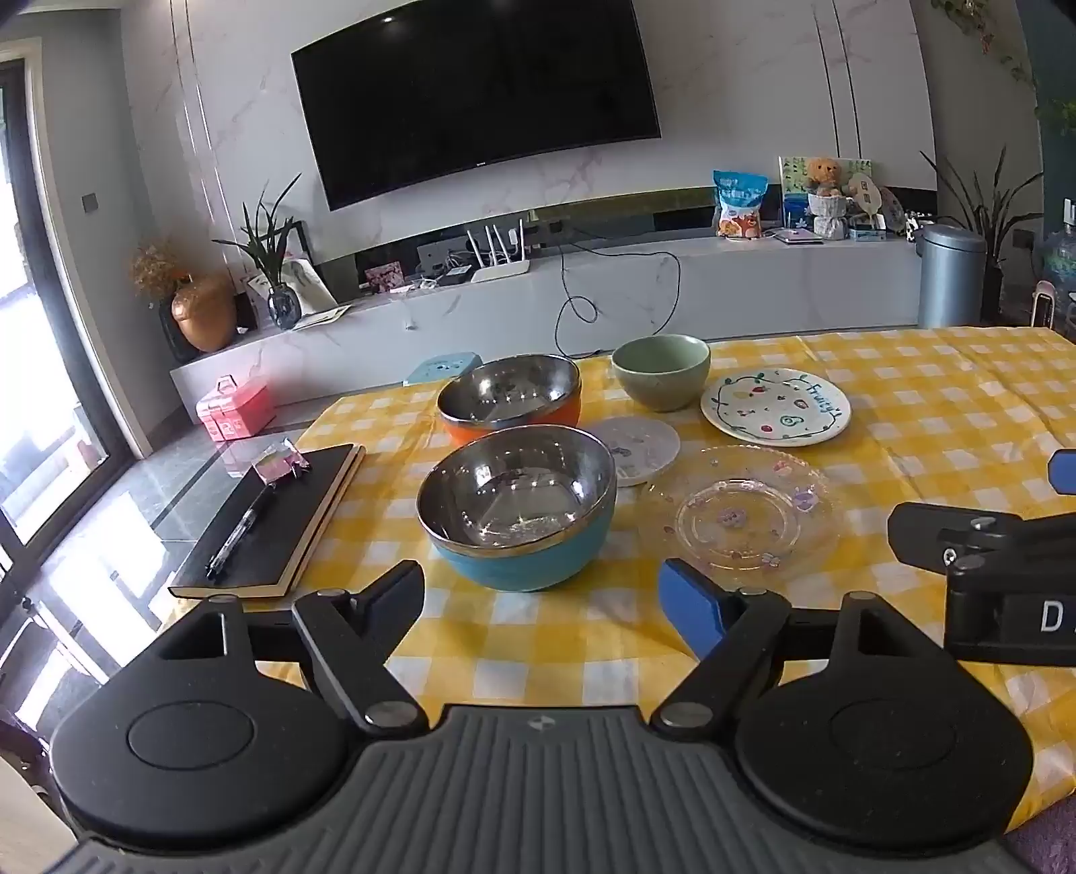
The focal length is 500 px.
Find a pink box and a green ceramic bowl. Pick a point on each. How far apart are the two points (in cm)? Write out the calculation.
Pink box: at (233, 411), depth ≈ 157.5 cm
Green ceramic bowl: at (674, 380), depth ≈ 42.0 cm
Gap across the image ≈ 122.5 cm
Depth gap = 157.5 - 42.0 = 115.5 cm
Distance = sqrt(gap across the image^2 + depth gap^2) = sqrt(122.5^2 + 115.5^2) = 168.4 cm
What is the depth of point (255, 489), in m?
0.44
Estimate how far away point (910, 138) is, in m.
1.19
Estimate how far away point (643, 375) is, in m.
0.42
